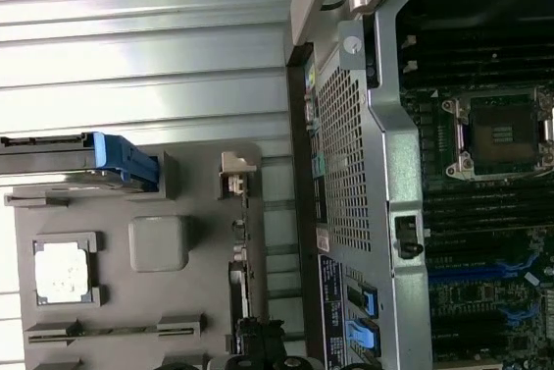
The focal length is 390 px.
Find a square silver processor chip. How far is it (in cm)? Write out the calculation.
Location: (62, 275)
Opposite edges: (61, 244), (63, 302)
Span in pixels = sqrt((63 - 61)^2 + (302 - 244)^2) = 58 px
Real span: about 5.0 cm
Distance from the camera = focal length * real span / span in pixels = 390 * 5.0 / 58 = 33.6 cm
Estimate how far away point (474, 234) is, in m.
0.330
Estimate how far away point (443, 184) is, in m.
0.329
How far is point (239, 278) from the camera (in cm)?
27.1
